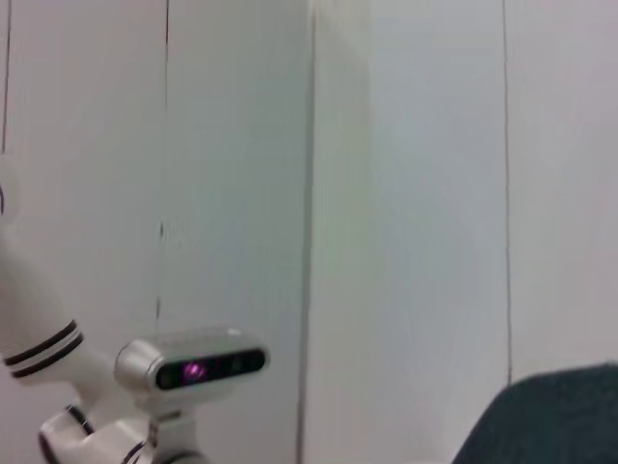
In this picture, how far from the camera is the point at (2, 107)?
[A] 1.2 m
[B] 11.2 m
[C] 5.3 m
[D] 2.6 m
[A] 1.2 m
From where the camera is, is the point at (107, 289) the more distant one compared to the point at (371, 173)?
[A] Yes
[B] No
[A] Yes
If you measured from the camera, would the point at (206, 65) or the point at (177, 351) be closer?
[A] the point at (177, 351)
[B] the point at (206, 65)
[A] the point at (177, 351)
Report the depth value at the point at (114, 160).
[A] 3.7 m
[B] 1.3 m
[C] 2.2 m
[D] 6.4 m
[B] 1.3 m
